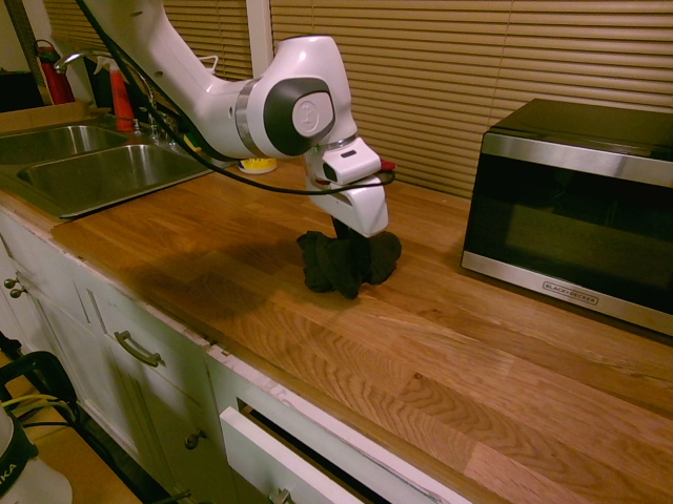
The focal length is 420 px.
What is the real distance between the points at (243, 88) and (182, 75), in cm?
7.2
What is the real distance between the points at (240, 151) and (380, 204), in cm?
18.8
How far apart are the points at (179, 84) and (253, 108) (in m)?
0.10
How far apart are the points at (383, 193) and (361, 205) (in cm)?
3.5
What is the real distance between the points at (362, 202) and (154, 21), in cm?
29.7
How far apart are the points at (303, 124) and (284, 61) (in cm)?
8.1
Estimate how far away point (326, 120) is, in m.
0.49
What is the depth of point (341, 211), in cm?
60.3
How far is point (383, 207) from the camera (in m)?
0.55
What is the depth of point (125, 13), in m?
0.36
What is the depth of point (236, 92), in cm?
48.1
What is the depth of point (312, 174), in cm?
57.9
